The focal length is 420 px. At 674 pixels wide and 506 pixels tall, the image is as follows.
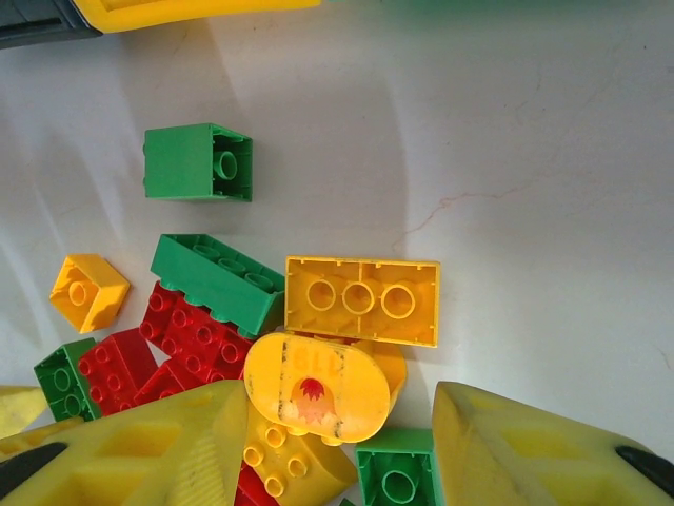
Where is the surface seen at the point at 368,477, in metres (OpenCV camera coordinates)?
(0.013, 0.091, 0.167)

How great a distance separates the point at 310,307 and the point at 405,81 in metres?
0.104

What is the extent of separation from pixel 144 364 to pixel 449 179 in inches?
7.28

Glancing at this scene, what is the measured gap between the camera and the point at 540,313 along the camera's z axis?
0.525 feet

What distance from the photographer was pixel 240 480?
0.193 metres

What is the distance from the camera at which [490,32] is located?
0.534 feet

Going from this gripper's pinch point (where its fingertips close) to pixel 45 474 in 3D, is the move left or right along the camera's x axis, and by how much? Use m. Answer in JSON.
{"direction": "left", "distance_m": 0.041}

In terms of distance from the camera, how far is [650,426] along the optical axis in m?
0.148

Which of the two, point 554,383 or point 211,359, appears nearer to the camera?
point 554,383

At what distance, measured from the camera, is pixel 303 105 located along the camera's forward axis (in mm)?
194

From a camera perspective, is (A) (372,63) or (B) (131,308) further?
(B) (131,308)

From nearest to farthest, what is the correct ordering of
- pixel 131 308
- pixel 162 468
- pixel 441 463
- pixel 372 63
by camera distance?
pixel 162 468, pixel 441 463, pixel 372 63, pixel 131 308

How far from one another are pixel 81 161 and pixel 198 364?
5.94 inches

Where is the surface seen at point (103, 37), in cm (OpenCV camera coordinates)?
(-13.5, -12.6, 24.0)

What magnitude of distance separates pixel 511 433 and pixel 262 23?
20.4 cm

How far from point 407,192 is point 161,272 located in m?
0.117

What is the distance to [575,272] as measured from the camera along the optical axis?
0.155m

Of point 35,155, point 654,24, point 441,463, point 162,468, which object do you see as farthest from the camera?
point 35,155

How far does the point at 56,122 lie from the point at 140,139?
0.072m

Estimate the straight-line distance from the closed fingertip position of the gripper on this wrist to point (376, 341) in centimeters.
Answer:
6.9

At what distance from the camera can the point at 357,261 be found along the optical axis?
16.4cm

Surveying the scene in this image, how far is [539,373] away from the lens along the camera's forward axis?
0.529 ft

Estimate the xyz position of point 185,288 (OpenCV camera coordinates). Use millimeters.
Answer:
(-67, 16, 186)

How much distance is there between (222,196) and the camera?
0.186 metres

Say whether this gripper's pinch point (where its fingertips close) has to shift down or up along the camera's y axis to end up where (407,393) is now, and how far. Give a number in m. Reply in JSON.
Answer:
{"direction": "down", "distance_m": 0.028}

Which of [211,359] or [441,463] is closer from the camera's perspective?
[441,463]

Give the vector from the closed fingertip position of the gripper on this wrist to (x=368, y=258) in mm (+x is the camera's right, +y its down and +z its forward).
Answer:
(12, -31, 74)
